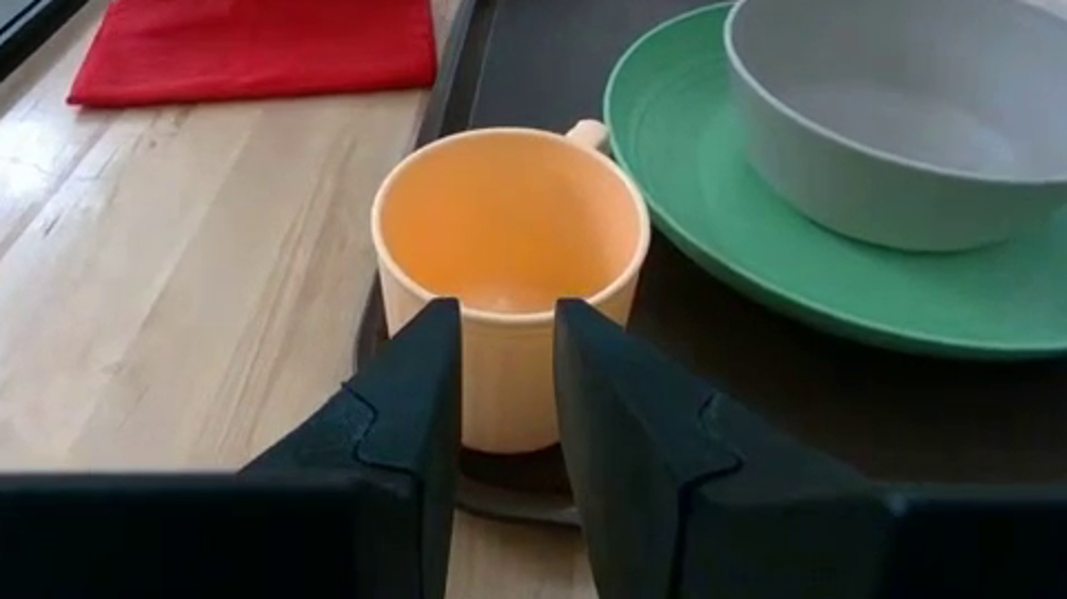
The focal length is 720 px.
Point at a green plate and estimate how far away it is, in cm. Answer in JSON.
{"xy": [1050, 293], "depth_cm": 29.3}
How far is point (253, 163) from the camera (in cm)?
39.3
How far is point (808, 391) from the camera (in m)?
0.277
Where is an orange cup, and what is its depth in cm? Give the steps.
Location: (506, 207)
Endpoints: (494, 129), (546, 444)
Span in pixels = √((546 - 494)² + (444 - 129)²) = 319 px
True span ≈ 11.0 cm
Depth = focal length × true span / span in pixels = 720 × 11.0 / 319 = 24.8 cm
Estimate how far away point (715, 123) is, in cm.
38.9
